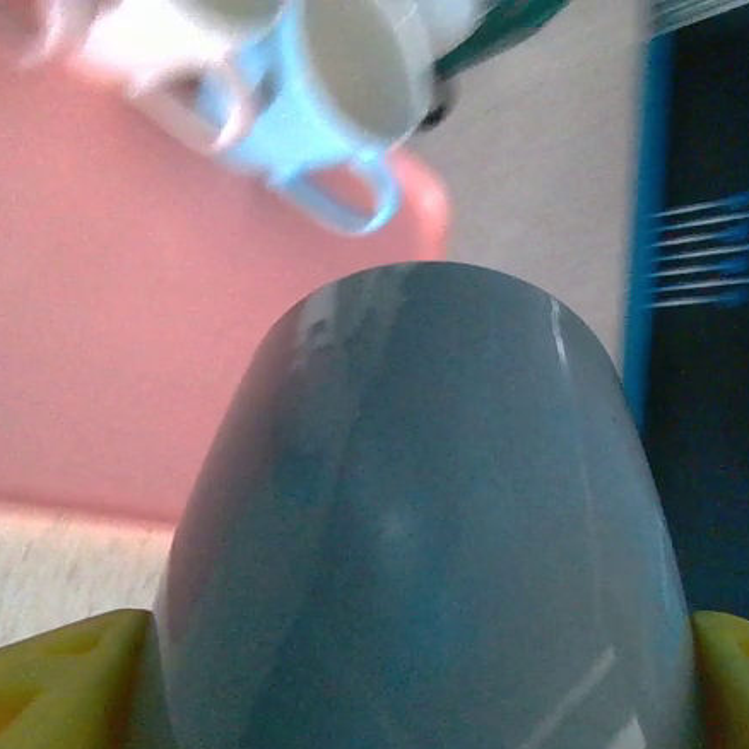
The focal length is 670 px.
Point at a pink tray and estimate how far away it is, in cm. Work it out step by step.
Pixel: (76, 283)
Edges: (100, 512), (151, 127)
Size in pixels = sqrt((151 - 100)**2 + (512 - 127)**2) = 388 px
Physical size ~ 19.6 cm
Depth = focal length * physical size / size in pixels = 670 * 19.6 / 388 = 33.8 cm
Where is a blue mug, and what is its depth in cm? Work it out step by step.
Pixel: (339, 76)
Edges: (247, 80), (412, 130)
Size in pixels = sqrt((412 - 247)**2 + (130 - 80)**2) = 172 px
Physical size ~ 8.2 cm
Depth = focal length * physical size / size in pixels = 670 * 8.2 / 172 = 31.9 cm
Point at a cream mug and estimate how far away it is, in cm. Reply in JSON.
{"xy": [144, 47], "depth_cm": 26.6}
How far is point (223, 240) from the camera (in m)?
0.370
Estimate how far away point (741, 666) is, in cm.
7.5
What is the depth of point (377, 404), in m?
0.081
